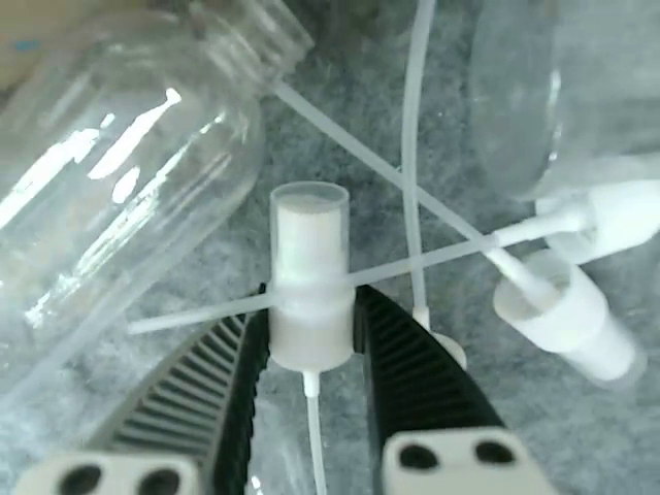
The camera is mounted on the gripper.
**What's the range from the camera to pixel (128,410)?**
88 mm

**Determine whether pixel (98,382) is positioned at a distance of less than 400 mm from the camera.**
yes

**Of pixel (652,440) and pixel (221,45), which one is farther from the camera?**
pixel (652,440)

